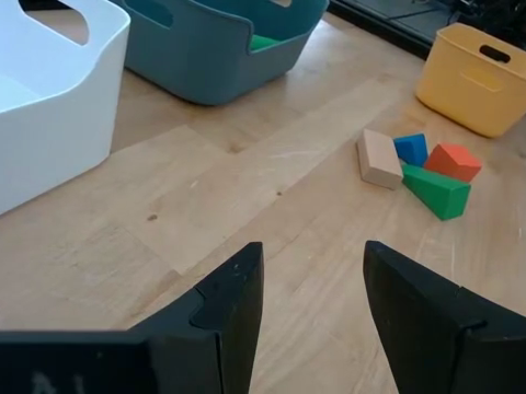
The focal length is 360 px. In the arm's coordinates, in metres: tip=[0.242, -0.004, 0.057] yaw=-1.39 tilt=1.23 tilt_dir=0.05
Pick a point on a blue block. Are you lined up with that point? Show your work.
Blue block: pixel (412, 152)
Going straight down, the gripper lands at: (249, 356)
Offset right in the image ≈ 0.133 m
Offset up in the image ≈ 0.197 m
Image right, in the arm's axes = (cos(yaw), sin(yaw)) = (cos(-1.39), sin(-1.39)) = (0.180, -0.984)
Image up, in the arm's axes = (-sin(yaw), cos(yaw)) = (0.984, 0.180)
Move = offset right × image right + offset up × image up = 0.133 × (0.180, -0.984) + 0.197 × (0.984, 0.180) = (0.218, -0.095) m
New position = tip + move = (0.242, -0.004) + (0.218, -0.095) = (0.460, -0.099) m
Distance to move = √(0.218² + (-0.095)²) = 0.238 m
Lined up (within 0.02 m)? 0.238 ≥ 0.02, so no
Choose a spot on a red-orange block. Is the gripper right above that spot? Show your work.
Red-orange block: pixel (452, 162)
Going straight down, the gripper lands at: (249, 356)
Offset right in the image ≈ 0.151 m
Offset up in the image ≈ 0.172 m
Image right, in the arm's axes = (cos(yaw), sin(yaw)) = (cos(-1.39), sin(-1.39)) = (0.180, -0.984)
Image up, in the arm's axes = (-sin(yaw), cos(yaw)) = (0.984, 0.180)
Move = offset right × image right + offset up × image up = 0.151 × (0.180, -0.984) + 0.172 × (0.984, 0.180) = (0.196, -0.118) m
New position = tip + move = (0.242, -0.004) + (0.196, -0.118) = (0.438, -0.122) m
Distance to move = √(0.196² + (-0.118)²) = 0.229 m
Lined up (within 0.02 m)? 0.229 ≥ 0.02, so no
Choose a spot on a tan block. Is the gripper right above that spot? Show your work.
Tan block: pixel (380, 169)
Going straight down, the gripper lands at: (249, 356)
Offset right in the image ≈ 0.089 m
Offset up in the image ≈ 0.153 m
Image right, in the arm's axes = (cos(yaw), sin(yaw)) = (cos(-1.39), sin(-1.39)) = (0.180, -0.984)
Image up, in the arm's axes = (-sin(yaw), cos(yaw)) = (0.984, 0.180)
Move = offset right × image right + offset up × image up = 0.089 × (0.180, -0.984) + 0.153 × (0.984, 0.180) = (0.167, -0.060) m
New position = tip + move = (0.242, -0.004) + (0.167, -0.060) = (0.409, -0.064) m
Distance to move = √(0.167² + (-0.060)²) = 0.177 m
Lined up (within 0.02 m)? 0.177 ≥ 0.02, so no
